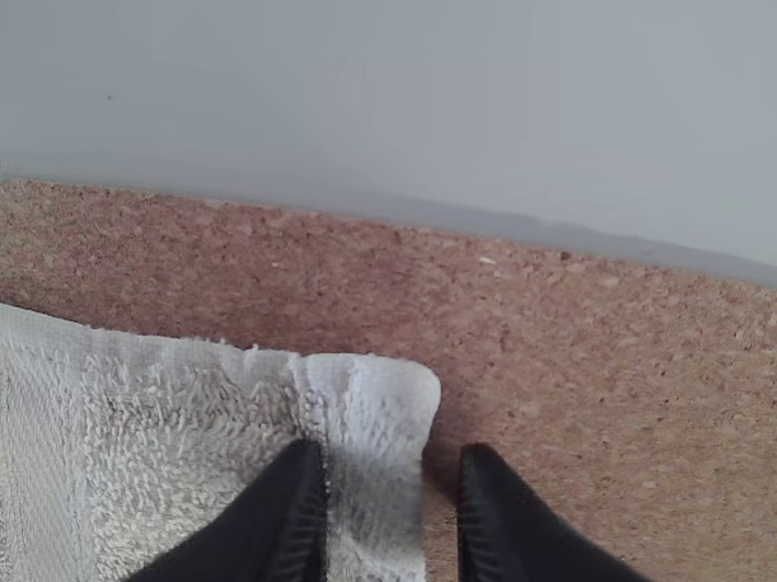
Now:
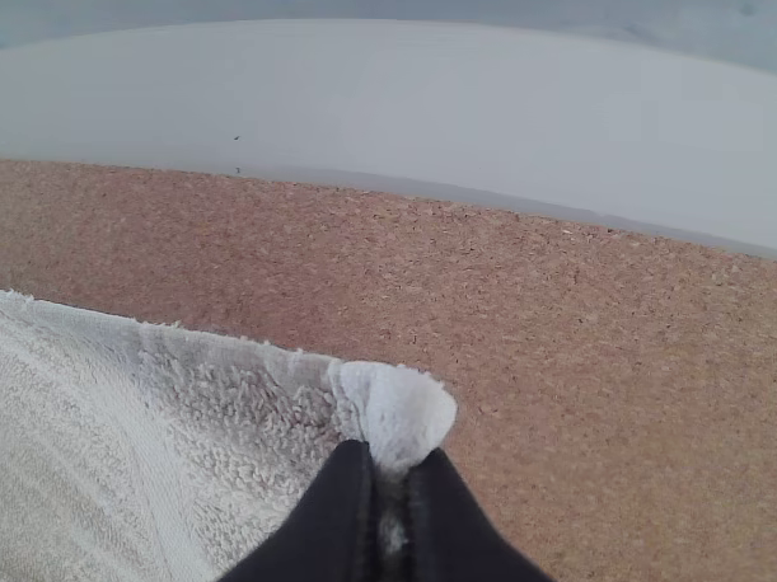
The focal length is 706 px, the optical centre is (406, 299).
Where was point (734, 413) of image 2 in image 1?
[745, 537]
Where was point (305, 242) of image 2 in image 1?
[70, 280]
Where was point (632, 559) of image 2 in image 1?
out of view
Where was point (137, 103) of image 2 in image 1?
out of view
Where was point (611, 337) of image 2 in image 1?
[561, 440]
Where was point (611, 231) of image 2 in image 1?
[567, 259]
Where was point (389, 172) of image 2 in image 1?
[184, 153]
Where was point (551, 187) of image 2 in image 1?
[459, 172]
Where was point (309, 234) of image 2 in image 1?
[74, 268]
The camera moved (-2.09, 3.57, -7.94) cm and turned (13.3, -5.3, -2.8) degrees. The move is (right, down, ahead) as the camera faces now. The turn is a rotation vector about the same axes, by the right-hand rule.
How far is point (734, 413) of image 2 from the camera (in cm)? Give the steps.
Match in image 1: (745, 537)
Lens distortion: too large to triangulate
Estimated depth ≈ 16.2 cm
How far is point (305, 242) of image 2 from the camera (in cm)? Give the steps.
Match in image 1: (70, 280)
Lens distortion: too large to triangulate
Estimated depth ≈ 19.2 cm
